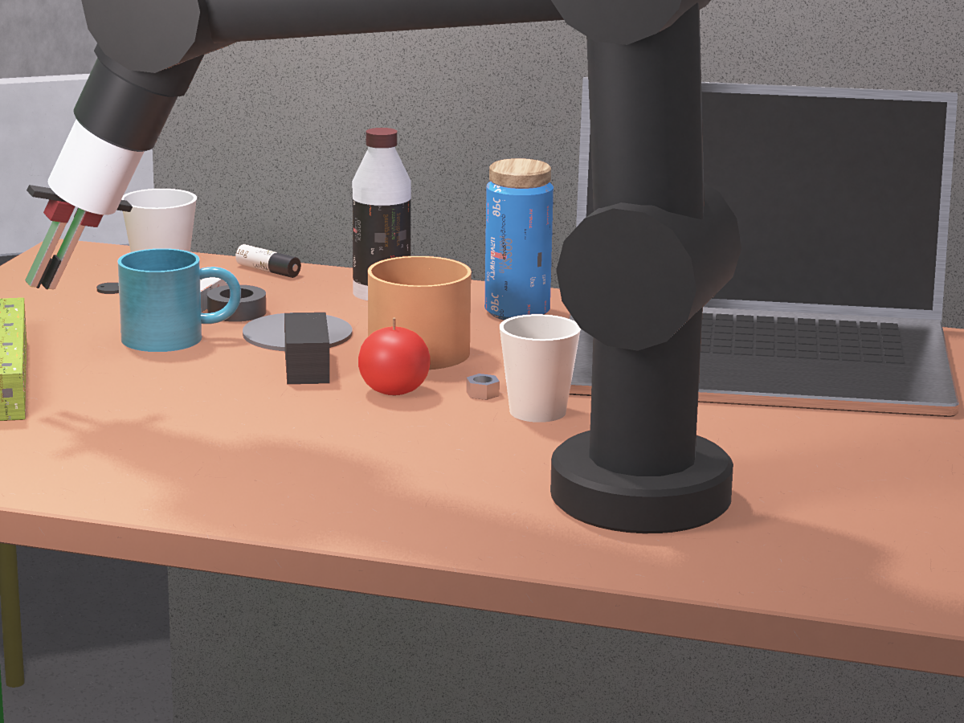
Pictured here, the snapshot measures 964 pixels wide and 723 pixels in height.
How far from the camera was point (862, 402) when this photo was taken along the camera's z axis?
1.852 metres

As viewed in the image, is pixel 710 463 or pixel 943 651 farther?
pixel 710 463

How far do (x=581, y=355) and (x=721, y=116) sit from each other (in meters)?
0.282

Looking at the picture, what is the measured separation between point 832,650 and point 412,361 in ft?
1.662

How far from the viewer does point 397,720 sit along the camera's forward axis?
272.8 centimetres

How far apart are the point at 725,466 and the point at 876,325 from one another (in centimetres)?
44.4

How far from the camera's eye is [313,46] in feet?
8.117

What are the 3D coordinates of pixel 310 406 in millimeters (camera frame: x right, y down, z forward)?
(-144, 38, 1850)

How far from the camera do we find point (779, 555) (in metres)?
1.579

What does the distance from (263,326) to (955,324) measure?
2.589 ft

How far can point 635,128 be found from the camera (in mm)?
1540

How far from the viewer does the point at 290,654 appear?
2.741 m

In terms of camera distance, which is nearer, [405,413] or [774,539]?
[774,539]

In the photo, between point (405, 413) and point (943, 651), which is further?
point (405, 413)

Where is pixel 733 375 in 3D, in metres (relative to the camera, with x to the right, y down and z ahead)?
(0.217, 0.012, 1.902)

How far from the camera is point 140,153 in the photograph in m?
1.774

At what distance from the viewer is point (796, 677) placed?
2558 millimetres

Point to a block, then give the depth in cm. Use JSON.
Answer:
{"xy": [307, 348], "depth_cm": 189.0}
